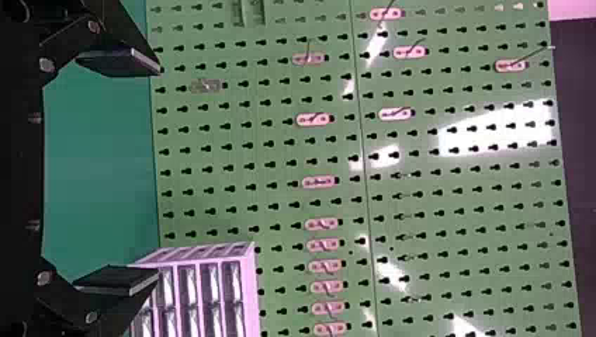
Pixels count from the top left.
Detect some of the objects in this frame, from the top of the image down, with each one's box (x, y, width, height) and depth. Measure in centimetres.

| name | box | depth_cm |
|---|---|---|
| green pegboard | [148, 0, 433, 337] | 73.2 |
| pink pegboard hook | [394, 45, 35, 14] | 74.3 |
| pink pegboard hook | [292, 52, 34, 14] | 73.7 |
| pink pegboard hook | [495, 59, 34, 14] | 74.7 |
| pink pegboard hook | [378, 107, 37, 14] | 73.7 |
| pink pegboard hook | [297, 112, 36, 16] | 72.8 |
| pink pegboard hook | [302, 176, 35, 14] | 72.8 |
| pink pegboard hook | [305, 218, 34, 14] | 72.5 |
| pink pegboard hook | [306, 237, 34, 16] | 72.3 |
| pink pegboard hook | [308, 258, 35, 16] | 72.0 |
| pink pegboard hook | [311, 279, 33, 17] | 71.9 |
| pink pegboard hook | [311, 300, 35, 17] | 71.8 |

